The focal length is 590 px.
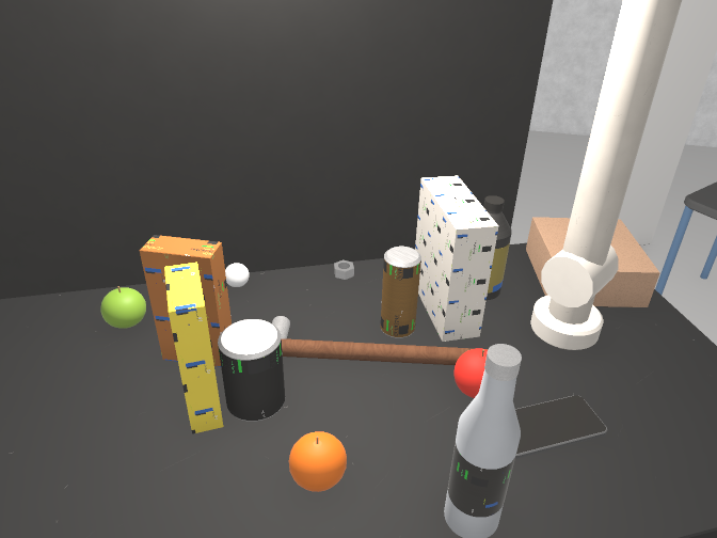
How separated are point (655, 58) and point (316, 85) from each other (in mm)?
728

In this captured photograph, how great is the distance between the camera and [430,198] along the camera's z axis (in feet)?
2.850

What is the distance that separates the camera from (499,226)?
0.907m

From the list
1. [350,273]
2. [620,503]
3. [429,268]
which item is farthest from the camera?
[350,273]

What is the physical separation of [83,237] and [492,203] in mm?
888

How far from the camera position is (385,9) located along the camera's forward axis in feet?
3.861

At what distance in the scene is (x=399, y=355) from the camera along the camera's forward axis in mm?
826

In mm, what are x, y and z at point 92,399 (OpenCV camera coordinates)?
(-339, 167, 777)

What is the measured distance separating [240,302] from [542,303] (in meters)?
0.475

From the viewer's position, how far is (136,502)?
2.142 feet

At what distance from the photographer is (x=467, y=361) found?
2.500 feet

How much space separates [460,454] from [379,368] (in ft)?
0.905

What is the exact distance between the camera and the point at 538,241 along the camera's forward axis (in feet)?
3.377

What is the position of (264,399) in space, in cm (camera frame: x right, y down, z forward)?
(-11.4, 15.9, 72.9)

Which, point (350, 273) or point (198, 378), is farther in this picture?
point (350, 273)

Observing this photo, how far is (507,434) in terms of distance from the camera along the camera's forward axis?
53.8 centimetres

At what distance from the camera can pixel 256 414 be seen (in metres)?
0.738

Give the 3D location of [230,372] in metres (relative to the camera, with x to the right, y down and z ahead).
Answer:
(-0.149, 0.121, 0.705)

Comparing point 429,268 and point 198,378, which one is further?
point 429,268

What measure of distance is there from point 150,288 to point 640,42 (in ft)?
2.151

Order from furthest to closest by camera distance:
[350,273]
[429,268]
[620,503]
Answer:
[350,273], [429,268], [620,503]

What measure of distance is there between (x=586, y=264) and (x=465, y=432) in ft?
1.191

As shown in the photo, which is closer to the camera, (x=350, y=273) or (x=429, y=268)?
(x=429, y=268)
